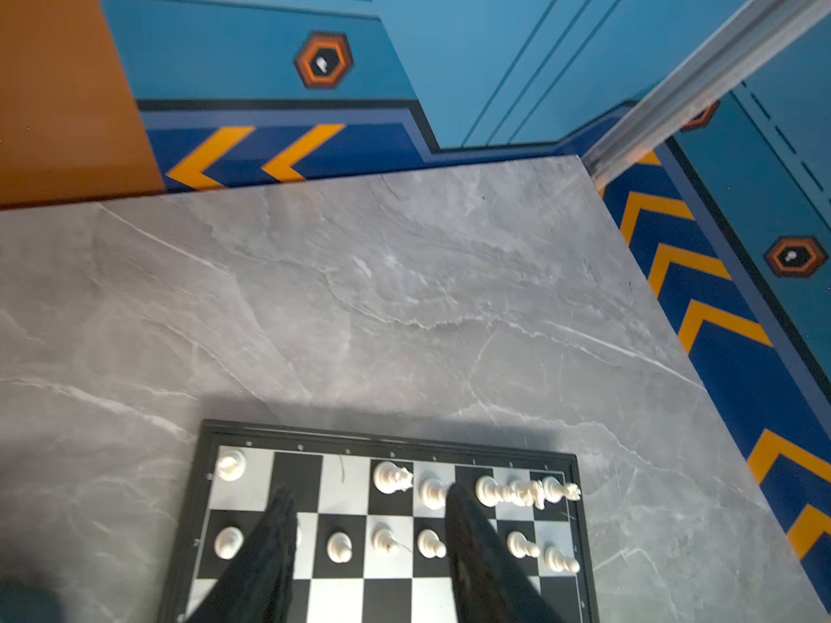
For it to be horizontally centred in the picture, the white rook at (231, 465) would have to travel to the right.
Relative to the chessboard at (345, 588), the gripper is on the right.
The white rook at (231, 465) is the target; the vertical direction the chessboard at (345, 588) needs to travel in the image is up.
